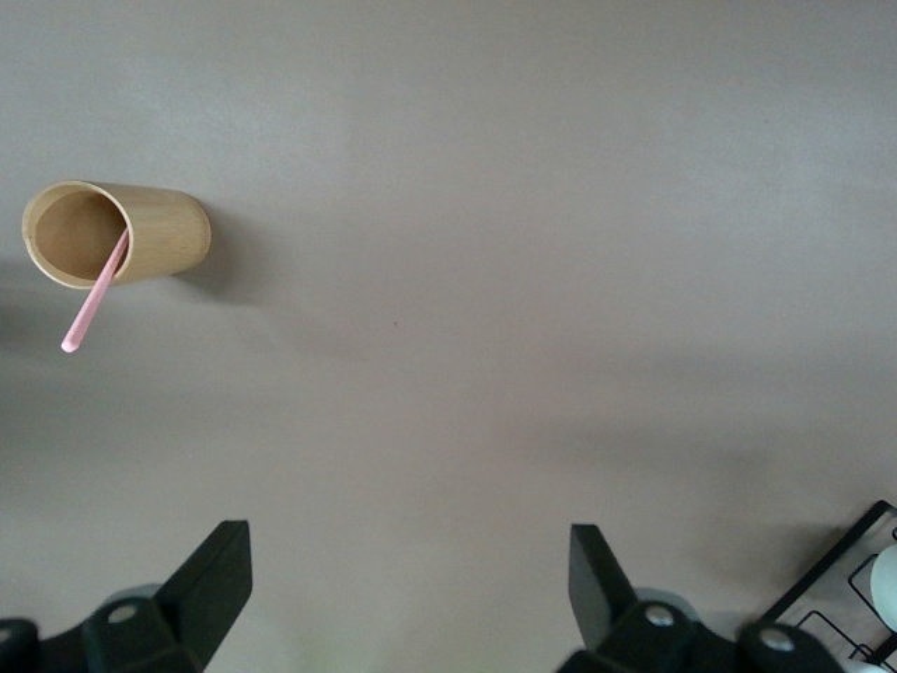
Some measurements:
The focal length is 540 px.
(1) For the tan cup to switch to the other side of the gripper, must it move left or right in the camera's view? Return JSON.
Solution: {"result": "right"}
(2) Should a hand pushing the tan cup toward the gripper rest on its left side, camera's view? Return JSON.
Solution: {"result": "yes"}
